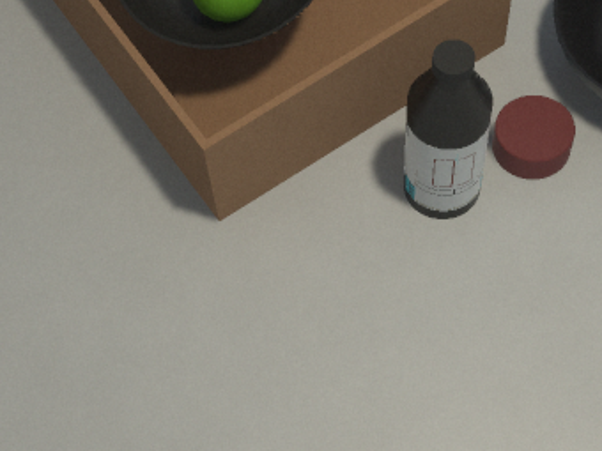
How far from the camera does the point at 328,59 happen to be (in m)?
1.21

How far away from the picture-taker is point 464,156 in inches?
41.18

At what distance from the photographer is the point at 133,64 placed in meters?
1.09

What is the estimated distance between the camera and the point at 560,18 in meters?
1.15
